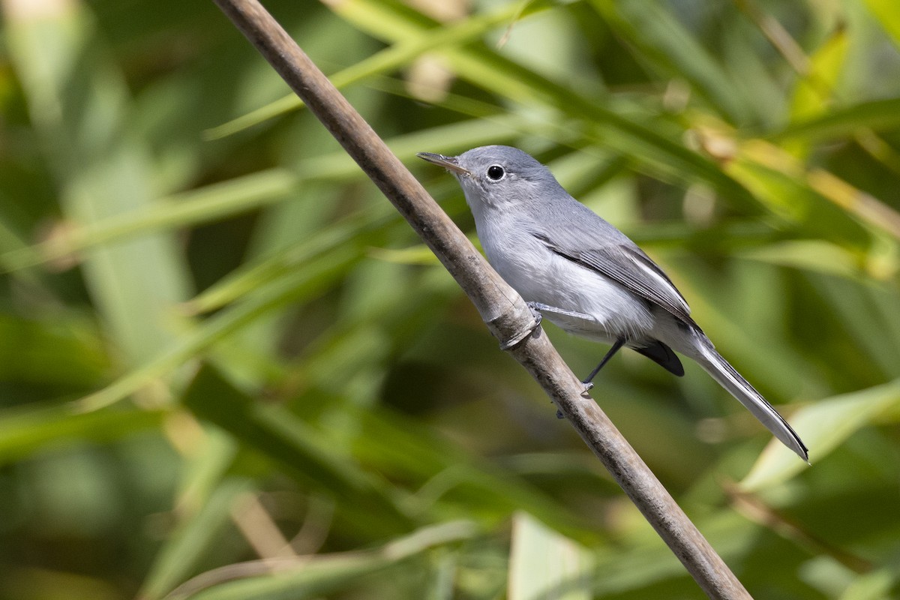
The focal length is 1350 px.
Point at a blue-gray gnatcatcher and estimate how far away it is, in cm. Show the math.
Position in the image: (589, 273)
Edges: (418, 154), (807, 456)
Span in the image = sqrt((807 - 418)^2 + (456 - 154)^2) = 492 px
Real span: about 10.3 cm
Depth = focal length * real span / span in the image = 1350 * 10.3 / 492 = 28.3 cm
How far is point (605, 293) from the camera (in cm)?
27.9
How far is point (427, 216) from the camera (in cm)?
20.4
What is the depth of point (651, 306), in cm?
28.8
